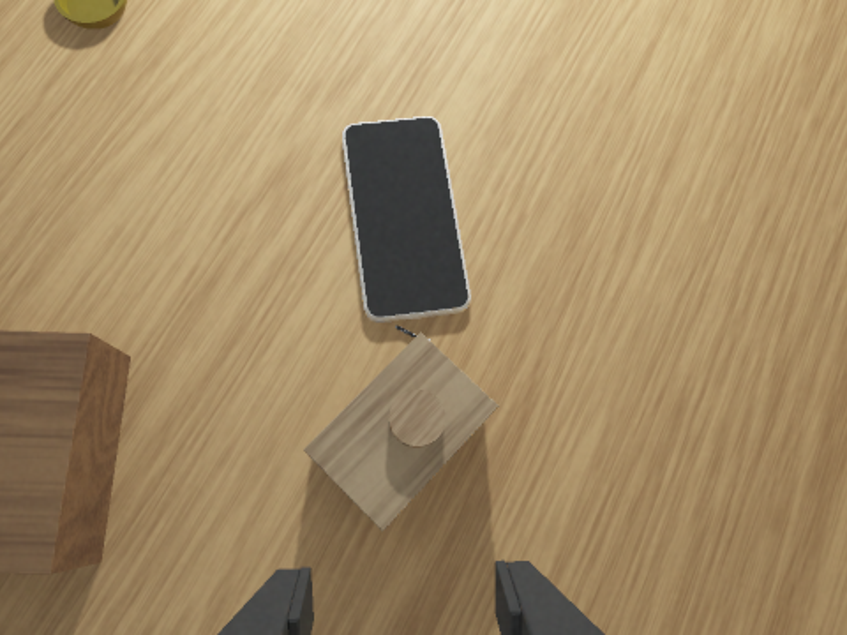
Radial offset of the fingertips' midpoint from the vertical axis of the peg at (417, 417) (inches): 2.5 inches
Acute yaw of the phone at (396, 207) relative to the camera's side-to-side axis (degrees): 82°
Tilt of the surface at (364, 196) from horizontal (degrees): 0°
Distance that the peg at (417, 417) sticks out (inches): 0.4 inches
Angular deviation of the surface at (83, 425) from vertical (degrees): 1°
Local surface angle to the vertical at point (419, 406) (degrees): 90°
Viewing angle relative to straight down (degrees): 16°
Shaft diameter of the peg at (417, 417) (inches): 1.2 inches
